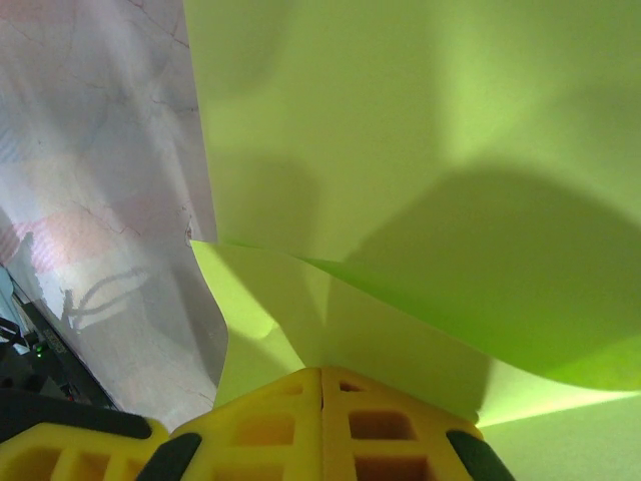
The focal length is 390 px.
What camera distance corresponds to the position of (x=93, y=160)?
154 millimetres

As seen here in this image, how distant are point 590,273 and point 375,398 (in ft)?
0.142

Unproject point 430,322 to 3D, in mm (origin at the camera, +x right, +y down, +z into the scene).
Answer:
(19, 14, 67)

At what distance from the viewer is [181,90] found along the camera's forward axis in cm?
9.8

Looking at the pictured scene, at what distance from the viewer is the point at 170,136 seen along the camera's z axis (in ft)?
0.354

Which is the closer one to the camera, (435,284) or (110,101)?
(435,284)

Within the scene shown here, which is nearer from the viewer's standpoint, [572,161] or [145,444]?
[572,161]

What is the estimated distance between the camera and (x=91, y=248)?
192mm

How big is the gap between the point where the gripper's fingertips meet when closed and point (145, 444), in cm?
4.9

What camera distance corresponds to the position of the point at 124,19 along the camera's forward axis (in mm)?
105

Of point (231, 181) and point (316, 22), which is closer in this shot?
point (316, 22)

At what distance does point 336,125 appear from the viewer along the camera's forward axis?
2.62 inches

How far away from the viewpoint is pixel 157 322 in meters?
0.161

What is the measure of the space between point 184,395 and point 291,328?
0.329ft

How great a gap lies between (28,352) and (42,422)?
316mm

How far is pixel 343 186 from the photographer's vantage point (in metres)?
0.070

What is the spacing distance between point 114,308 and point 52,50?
116 millimetres

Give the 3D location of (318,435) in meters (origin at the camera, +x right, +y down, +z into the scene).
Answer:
(0.000, 0.031, 0.062)

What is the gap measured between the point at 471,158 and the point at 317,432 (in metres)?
0.048

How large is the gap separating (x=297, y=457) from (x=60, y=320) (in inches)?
12.93

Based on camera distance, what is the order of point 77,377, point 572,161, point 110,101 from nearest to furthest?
point 572,161 < point 110,101 < point 77,377

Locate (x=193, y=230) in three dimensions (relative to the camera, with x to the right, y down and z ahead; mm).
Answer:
(-36, -3, 116)

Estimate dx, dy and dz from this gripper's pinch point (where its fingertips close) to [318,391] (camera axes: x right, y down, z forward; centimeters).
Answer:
(-0.1, -0.6, -1.5)

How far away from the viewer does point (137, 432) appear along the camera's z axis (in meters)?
0.102

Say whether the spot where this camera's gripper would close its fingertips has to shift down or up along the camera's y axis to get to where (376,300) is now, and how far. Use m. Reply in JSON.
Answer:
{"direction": "up", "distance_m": 0.024}

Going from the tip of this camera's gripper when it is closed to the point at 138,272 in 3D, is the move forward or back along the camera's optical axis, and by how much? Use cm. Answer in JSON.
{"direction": "forward", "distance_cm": 6.4}

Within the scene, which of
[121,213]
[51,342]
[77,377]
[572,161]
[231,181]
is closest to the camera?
[572,161]
